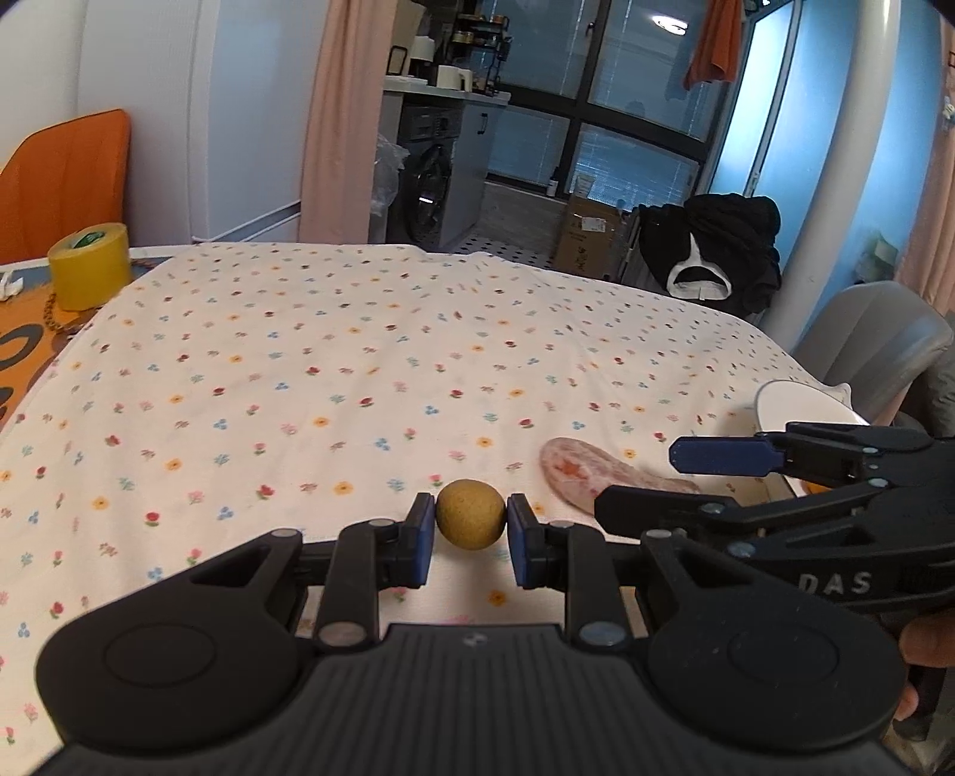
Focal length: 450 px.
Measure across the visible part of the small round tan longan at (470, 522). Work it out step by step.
Physical span ≈ 2.5 cm
Opposite edges: (470, 479), (470, 550)
Span in pixels = 550 - 479 = 71 px
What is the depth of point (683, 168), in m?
2.169
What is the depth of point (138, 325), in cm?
23.3
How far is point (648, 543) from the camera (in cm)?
9.0
